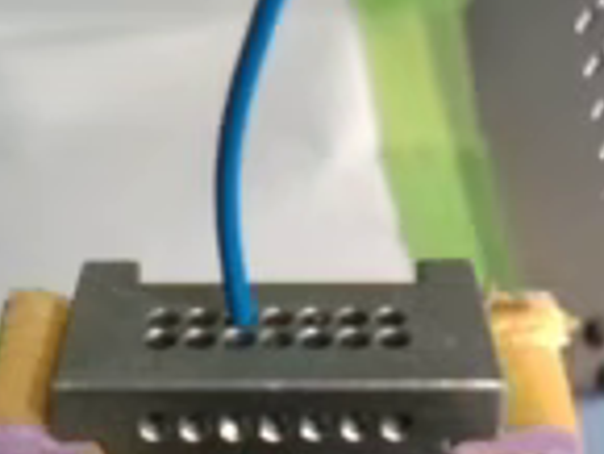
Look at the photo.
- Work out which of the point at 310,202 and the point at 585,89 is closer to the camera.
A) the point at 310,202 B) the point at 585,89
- B) the point at 585,89
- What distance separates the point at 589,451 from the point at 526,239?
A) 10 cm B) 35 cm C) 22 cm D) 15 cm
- D) 15 cm
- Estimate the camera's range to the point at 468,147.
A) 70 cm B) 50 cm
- B) 50 cm
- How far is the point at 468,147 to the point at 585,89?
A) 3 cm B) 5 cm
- B) 5 cm
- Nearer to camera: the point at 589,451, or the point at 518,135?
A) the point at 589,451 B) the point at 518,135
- B) the point at 518,135
